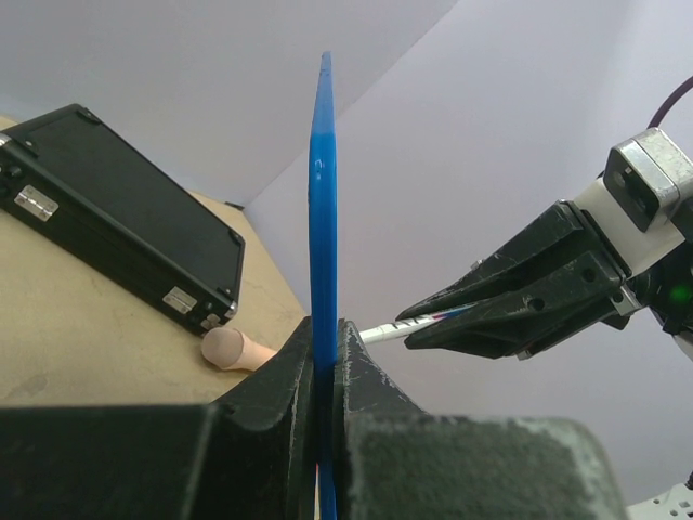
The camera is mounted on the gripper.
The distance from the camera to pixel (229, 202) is 37.2 inches.
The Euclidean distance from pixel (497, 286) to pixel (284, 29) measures 24.1 inches.
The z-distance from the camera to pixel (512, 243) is 10.4 inches.
